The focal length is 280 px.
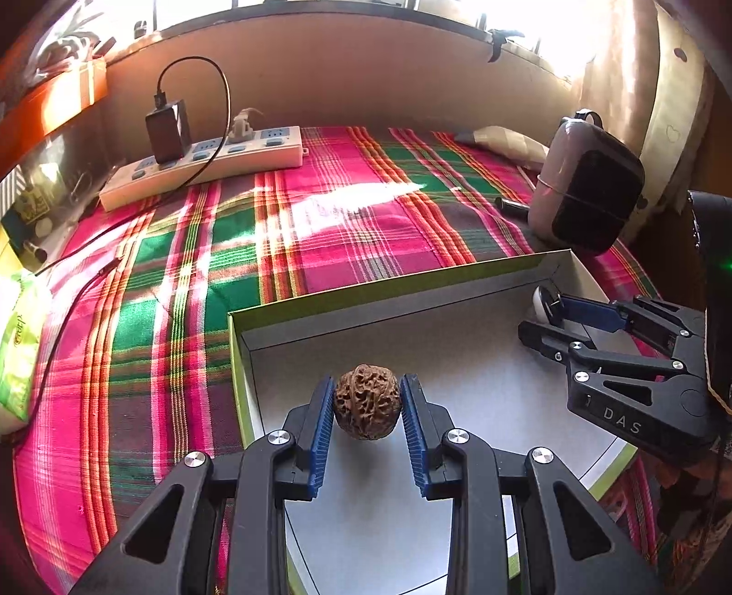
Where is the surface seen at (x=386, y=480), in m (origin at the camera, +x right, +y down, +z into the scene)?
(0.009, 0.083, 0.109)

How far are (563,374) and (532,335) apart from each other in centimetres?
4.0

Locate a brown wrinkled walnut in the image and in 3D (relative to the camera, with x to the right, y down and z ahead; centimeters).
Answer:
(367, 401), at (0.1, 4.1, 10.6)

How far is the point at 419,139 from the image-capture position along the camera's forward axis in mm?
371

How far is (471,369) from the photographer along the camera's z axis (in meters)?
0.15

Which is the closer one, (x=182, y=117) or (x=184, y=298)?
(x=184, y=298)

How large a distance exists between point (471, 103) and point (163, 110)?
49.5 centimetres

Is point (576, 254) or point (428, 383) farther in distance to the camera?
point (576, 254)

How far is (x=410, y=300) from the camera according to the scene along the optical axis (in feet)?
0.51

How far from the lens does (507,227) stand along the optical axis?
0.791ft

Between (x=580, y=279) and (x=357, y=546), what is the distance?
230 mm

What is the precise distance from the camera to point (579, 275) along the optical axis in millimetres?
176

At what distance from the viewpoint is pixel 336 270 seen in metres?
0.18

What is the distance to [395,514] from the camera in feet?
0.32

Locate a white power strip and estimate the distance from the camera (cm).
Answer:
[255,157], 25.0 cm

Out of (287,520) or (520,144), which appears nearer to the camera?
(287,520)

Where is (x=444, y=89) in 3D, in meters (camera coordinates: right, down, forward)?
(0.138, -0.373, 0.390)

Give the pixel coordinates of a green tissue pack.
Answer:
(16,347)

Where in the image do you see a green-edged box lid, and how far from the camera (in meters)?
(347, 300), 0.138 meters

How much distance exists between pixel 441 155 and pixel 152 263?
1.164ft

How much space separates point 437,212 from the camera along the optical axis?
24.2cm
